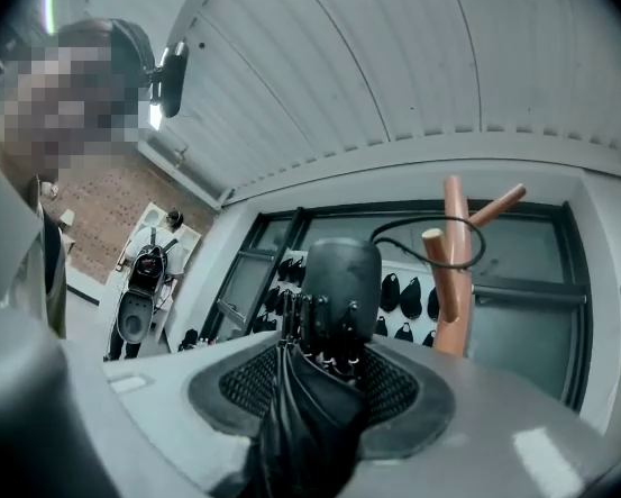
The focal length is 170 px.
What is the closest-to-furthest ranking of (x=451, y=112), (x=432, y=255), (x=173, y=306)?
(x=432, y=255) < (x=451, y=112) < (x=173, y=306)

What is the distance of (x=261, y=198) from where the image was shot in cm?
228.1

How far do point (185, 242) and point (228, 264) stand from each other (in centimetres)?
107.6

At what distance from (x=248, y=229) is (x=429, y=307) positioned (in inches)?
96.34

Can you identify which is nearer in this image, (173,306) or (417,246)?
(417,246)

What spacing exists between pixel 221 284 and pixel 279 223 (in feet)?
3.998

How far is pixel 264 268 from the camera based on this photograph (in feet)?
6.544

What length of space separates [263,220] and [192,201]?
58.11 inches

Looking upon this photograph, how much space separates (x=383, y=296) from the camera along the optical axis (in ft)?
3.575

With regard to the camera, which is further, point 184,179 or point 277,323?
point 184,179

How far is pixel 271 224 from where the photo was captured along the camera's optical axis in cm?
263.6

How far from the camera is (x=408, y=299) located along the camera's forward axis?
0.975 meters

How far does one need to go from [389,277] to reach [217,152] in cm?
258.0

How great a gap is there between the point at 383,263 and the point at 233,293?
1.895m

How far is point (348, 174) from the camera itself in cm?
141.8

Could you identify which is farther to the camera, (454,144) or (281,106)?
(281,106)

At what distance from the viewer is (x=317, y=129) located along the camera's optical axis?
1335mm

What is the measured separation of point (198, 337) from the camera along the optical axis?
1.905 metres

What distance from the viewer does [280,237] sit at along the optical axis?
7.562 ft

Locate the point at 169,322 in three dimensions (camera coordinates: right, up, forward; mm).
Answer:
(-2298, -1172, 2189)

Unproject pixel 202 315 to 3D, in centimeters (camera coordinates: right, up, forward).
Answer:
(-149.5, -91.0, 205.7)

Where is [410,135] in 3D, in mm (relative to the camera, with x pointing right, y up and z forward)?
(769, 889, 1053)

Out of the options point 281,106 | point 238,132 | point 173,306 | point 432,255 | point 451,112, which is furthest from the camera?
point 173,306
